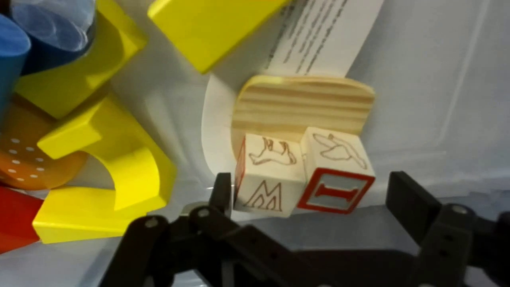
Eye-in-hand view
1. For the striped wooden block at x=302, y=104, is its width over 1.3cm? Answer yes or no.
yes
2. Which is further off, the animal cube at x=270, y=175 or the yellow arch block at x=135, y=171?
the yellow arch block
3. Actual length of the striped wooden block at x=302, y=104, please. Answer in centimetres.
roughly 6.8cm
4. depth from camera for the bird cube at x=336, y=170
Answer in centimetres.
roughly 13.0cm
